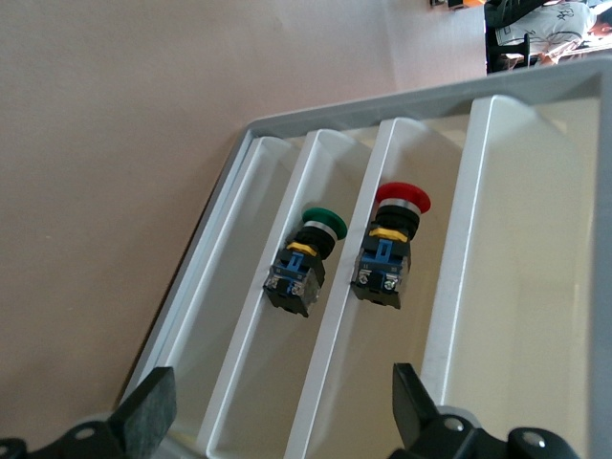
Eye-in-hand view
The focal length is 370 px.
Estimate how far from the lens the red-capped button near (387, 249) is.
a. 22 cm
b. 15 cm
c. 33 cm
a.
Estimate how far from the lens pixel (595, 210) is.
a. 10 cm
b. 30 cm
c. 17 cm
d. 51 cm
c.
Estimate how far from the lens the green-capped button near (303, 259) is.
a. 239 cm
b. 26 cm
c. 54 cm
d. 114 cm
b.
Estimate how far from the lens pixel (134, 259) is.
a. 44 cm
b. 11 cm
c. 28 cm
d. 17 cm
c.
Estimate how far from the lens pixel (184, 380) is.
a. 59 cm
b. 28 cm
b.
Estimate how far from the lens pixel (402, 230) is.
a. 46 cm
b. 5 cm
c. 22 cm
d. 11 cm
c.
Straight-line distance, the green-capped button near (303, 259) to the red-capped button near (387, 249)?
a. 2 cm
b. 6 cm
c. 4 cm
d. 1 cm
b.
Camera distance of pixel (180, 348)?
a. 28 cm
b. 126 cm
c. 60 cm
a.
